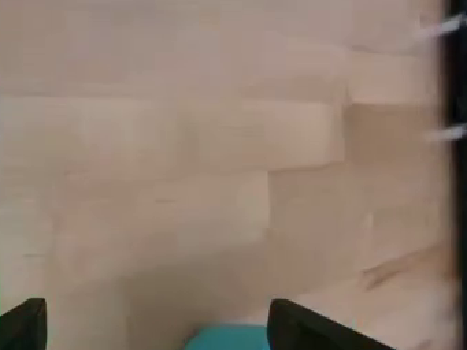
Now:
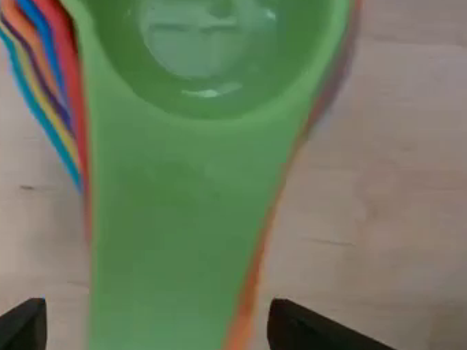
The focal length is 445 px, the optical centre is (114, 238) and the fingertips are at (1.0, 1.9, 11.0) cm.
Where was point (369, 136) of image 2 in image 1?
[34, 168]
